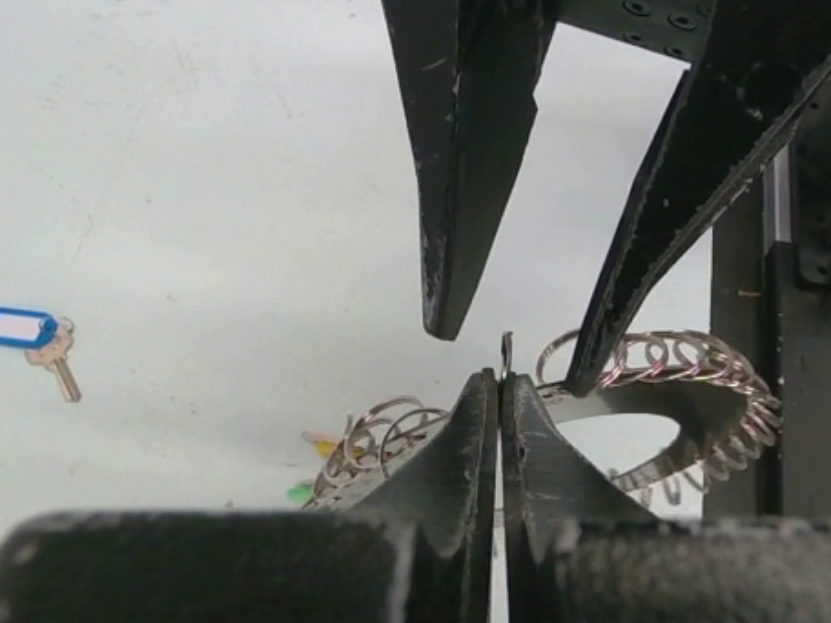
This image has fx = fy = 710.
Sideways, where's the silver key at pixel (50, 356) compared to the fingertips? 26.0 centimetres left
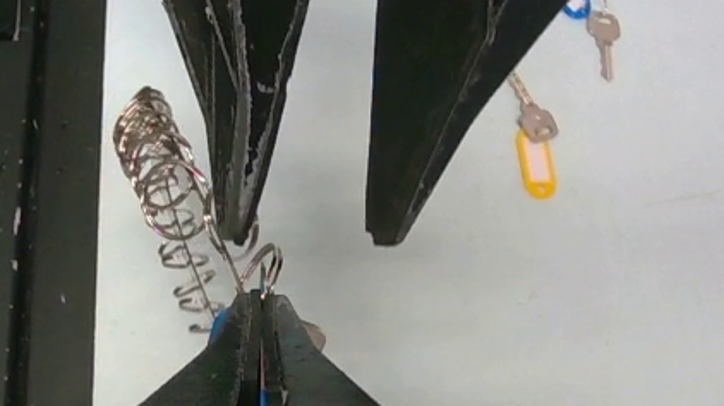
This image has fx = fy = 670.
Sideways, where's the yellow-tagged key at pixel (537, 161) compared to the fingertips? 17.4 centimetres right
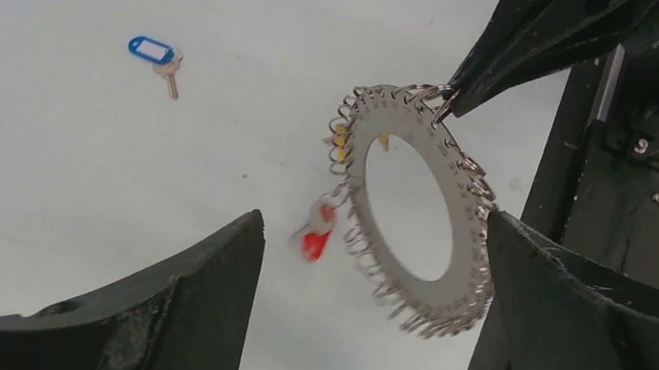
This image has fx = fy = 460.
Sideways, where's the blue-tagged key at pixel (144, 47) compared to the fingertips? 23.6 centimetres left
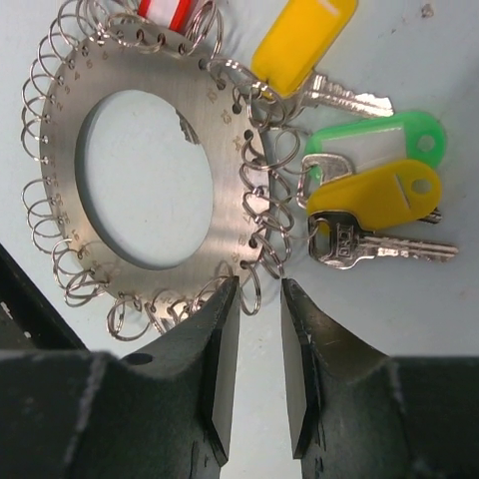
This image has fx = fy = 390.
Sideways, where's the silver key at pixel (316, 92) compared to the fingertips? 2.1 centimetres right
